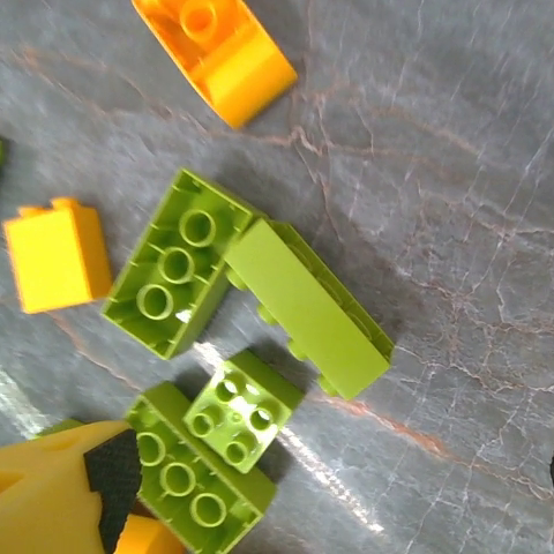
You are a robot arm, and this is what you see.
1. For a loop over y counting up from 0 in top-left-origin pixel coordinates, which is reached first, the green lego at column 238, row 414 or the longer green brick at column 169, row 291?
the longer green brick
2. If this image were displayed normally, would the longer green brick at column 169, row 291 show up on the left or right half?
left
